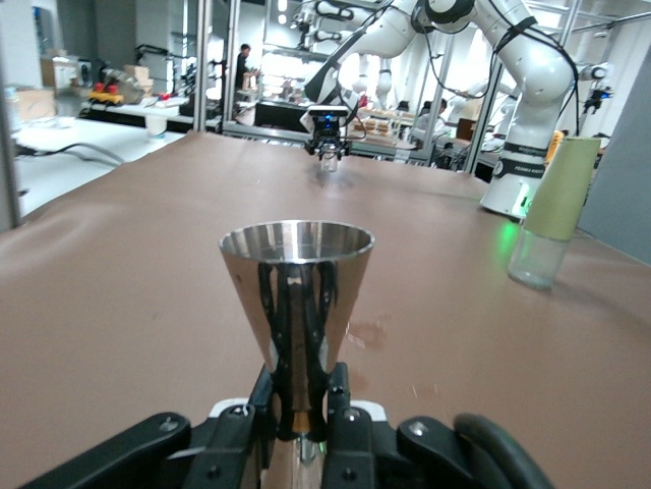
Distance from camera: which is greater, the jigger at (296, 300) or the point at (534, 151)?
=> The point at (534, 151)
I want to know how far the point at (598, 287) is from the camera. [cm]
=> 67.0 cm
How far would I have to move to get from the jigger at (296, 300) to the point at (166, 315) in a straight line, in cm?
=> 34.3 cm
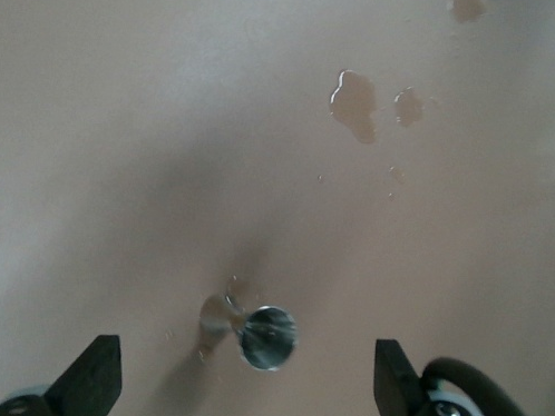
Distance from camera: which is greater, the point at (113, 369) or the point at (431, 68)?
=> The point at (431, 68)
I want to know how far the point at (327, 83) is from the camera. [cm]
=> 51.2 cm
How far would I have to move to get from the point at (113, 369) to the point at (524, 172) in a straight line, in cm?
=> 68.6 cm
